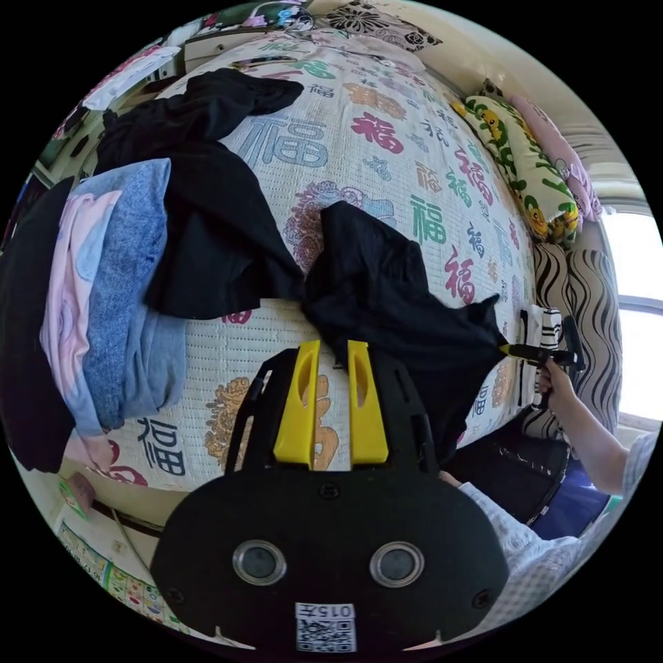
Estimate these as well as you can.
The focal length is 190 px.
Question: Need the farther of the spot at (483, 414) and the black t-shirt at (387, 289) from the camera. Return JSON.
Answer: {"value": "spot at (483, 414)"}

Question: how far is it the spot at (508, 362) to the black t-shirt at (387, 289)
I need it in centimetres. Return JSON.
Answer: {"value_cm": 58.7}

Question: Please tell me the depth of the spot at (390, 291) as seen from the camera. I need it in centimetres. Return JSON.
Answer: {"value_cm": 25.8}

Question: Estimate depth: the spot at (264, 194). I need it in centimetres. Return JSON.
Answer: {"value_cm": 20.7}

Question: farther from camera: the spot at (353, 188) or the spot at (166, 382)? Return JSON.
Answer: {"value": "spot at (353, 188)"}

